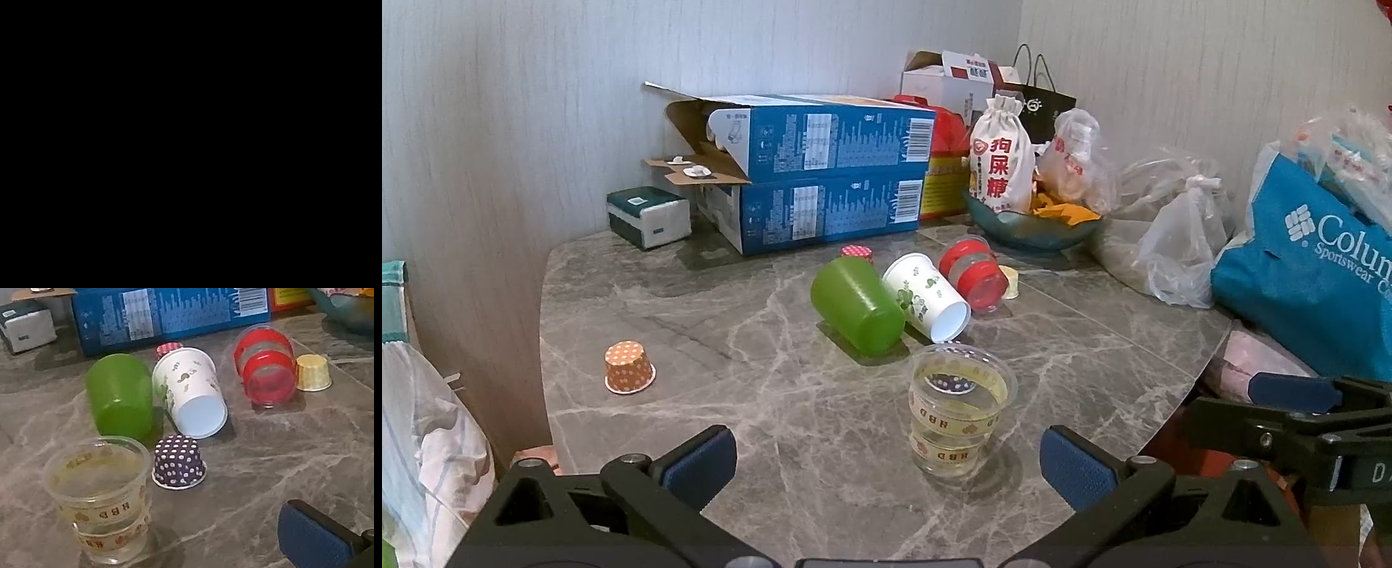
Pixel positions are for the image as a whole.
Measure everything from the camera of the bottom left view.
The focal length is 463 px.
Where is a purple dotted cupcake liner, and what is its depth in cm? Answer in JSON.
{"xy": [180, 462], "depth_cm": 38.9}
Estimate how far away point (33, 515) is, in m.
0.39
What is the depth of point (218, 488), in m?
0.38
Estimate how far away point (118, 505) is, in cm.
29.6
